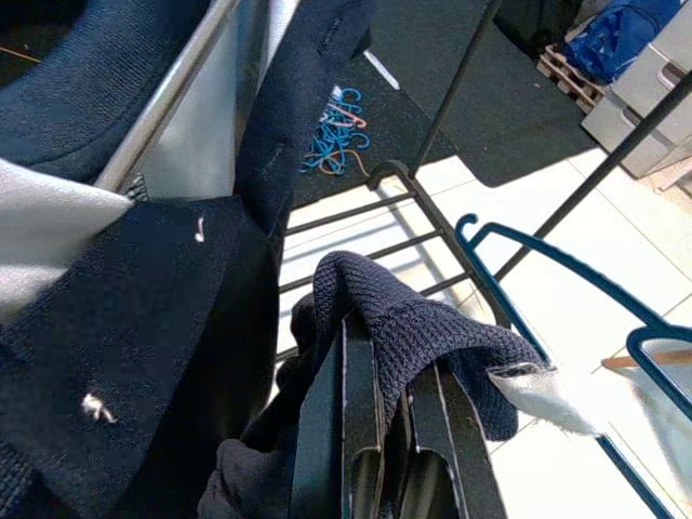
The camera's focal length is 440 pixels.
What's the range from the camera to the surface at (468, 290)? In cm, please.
Close to 100.2 centimeters.
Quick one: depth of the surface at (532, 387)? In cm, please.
8.0 centimeters or so.
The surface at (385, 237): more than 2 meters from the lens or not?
no
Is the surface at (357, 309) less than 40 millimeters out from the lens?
no
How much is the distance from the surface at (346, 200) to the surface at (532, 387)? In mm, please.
About 983 millimeters apart.
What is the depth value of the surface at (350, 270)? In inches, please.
4.4 inches from the camera.
